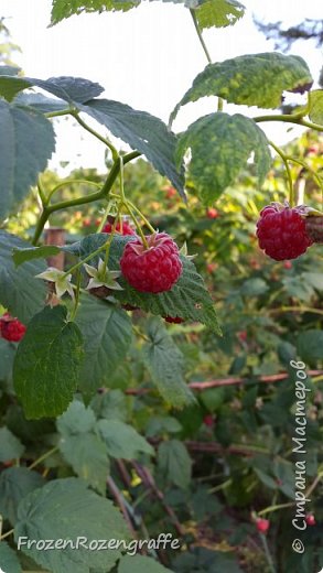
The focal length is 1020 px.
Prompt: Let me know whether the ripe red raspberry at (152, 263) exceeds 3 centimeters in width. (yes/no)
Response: no

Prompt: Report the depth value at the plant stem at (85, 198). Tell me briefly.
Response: Roughly 35.0 centimeters.

